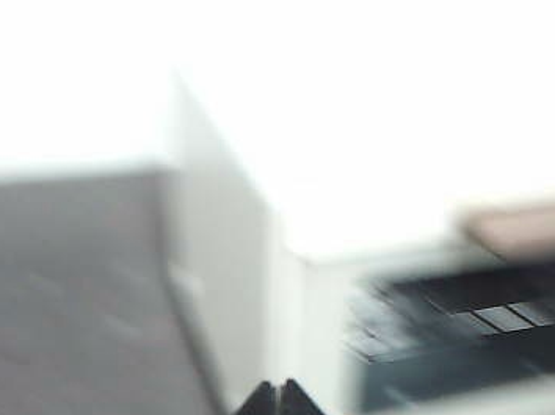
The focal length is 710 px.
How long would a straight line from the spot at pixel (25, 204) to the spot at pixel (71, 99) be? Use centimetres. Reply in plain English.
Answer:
A string stretched from the spot at pixel (25, 204) to the spot at pixel (71, 99) would measure 11.2cm.
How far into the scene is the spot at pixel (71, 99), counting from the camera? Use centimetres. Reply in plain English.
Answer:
The camera sees the spot at pixel (71, 99) at a depth of 68.9cm.
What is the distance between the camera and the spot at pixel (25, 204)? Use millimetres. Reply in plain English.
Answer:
The spot at pixel (25, 204) has a depth from the camera of 654mm.
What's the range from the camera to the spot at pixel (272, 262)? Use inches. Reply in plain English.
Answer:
The spot at pixel (272, 262) has a depth from the camera of 11.7in.
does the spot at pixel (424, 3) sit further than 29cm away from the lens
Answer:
Yes
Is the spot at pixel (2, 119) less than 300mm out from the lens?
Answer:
No
